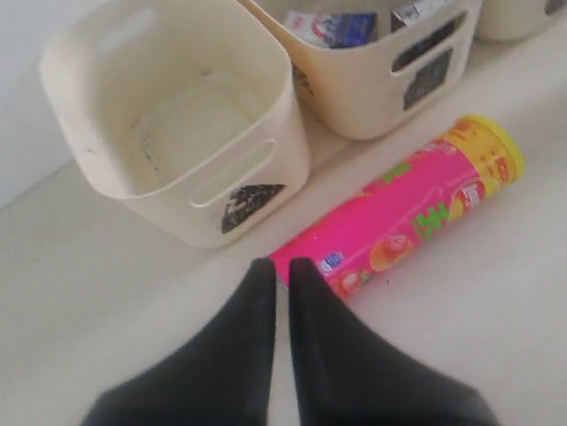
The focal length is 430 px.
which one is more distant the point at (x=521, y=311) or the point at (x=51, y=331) point at (x=51, y=331)
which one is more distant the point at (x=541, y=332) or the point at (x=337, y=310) point at (x=541, y=332)
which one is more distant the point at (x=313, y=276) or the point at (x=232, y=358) point at (x=313, y=276)
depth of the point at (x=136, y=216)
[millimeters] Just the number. 496
